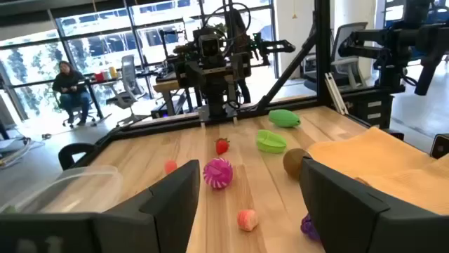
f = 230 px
<question>How far does the TCP still need to travel forward to reach the level of the pink striped ball, in centimetres?</question>
<answer>~25.4 cm</answer>
<question>How far does the TCP still need to travel forward to reach the level of the red toy strawberry, in centimetres?</question>
<answer>~40.8 cm</answer>
<question>lateral/vertical alignment correction for the pink striped ball
In centimetres, please.</question>
<answer>left 2.7 cm and down 15.5 cm</answer>
